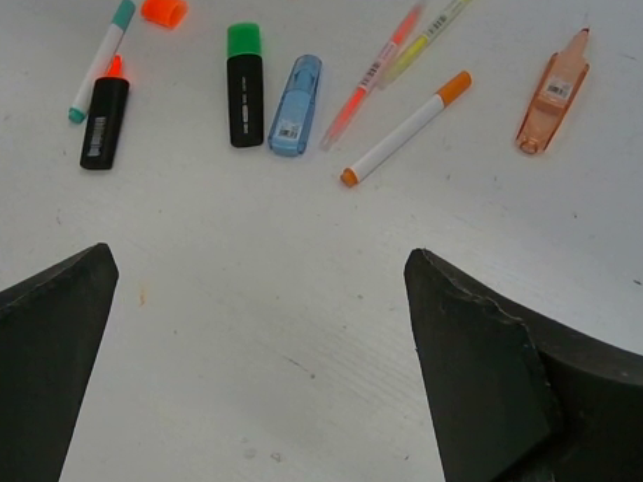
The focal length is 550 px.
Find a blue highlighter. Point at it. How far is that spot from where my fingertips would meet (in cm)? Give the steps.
Where the fingertips would meet: pixel (258, 261), depth: about 14.9 cm
Blue highlighter: pixel (289, 135), depth: about 38.3 cm
Forward = object depth - fingertip depth = 38.3 - 14.9 = 23.4 cm
Right of the fingertips: about 1.1 cm
Down from the fingertips: about -6.2 cm
Straight-line distance = sqrt(forward^2 + right^2 + down^2) = sqrt(23.4^2 + 1.1^2 + (-6.2)^2) = 24.2 cm
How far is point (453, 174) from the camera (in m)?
0.369
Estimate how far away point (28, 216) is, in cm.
39.6
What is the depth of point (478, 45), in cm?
41.3
